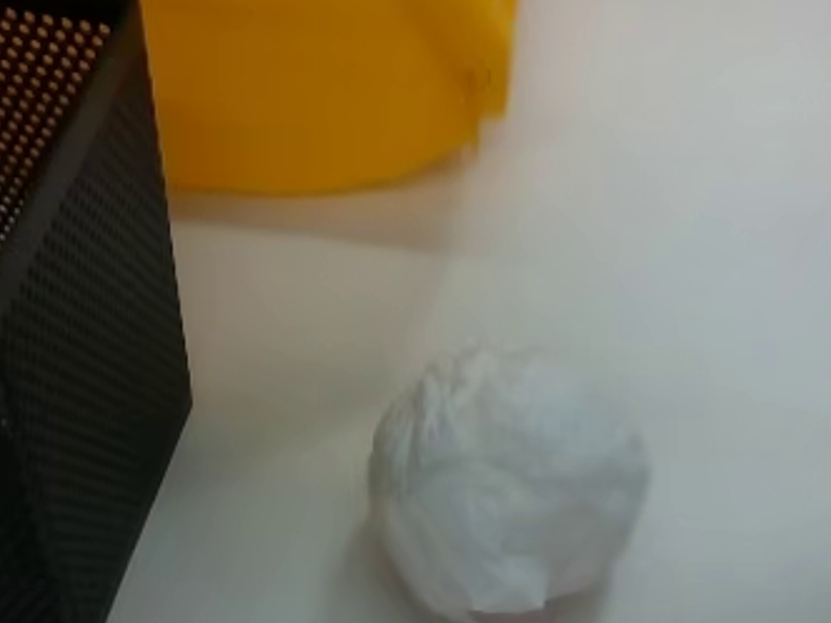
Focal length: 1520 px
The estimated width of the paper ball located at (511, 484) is 5 centimeters.
